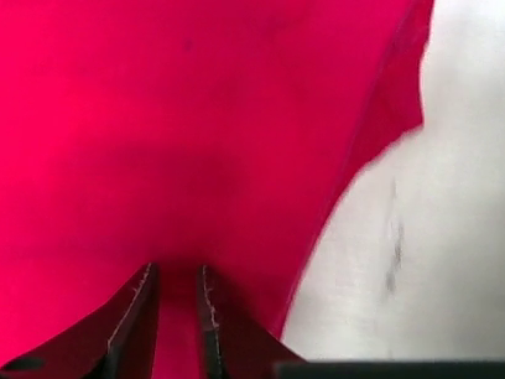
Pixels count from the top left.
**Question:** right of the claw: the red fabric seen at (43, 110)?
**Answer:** no

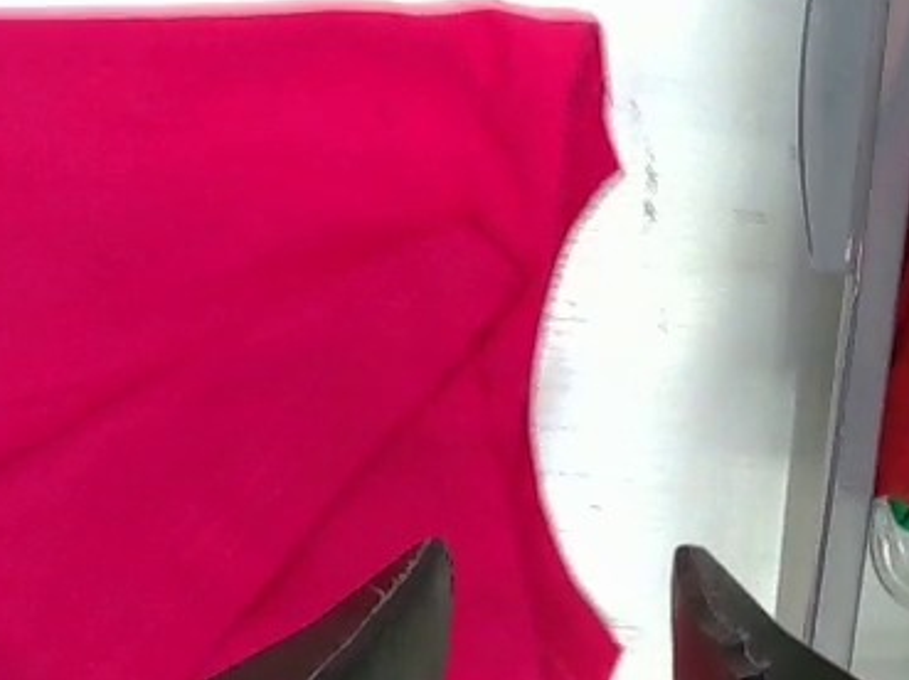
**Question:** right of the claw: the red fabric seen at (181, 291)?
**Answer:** no

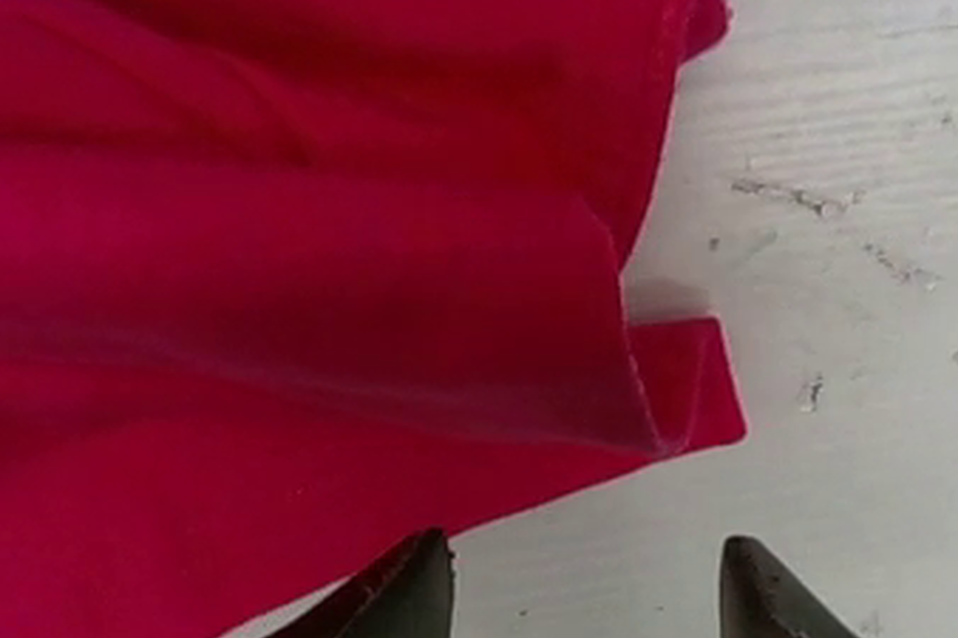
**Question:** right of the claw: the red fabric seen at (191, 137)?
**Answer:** no

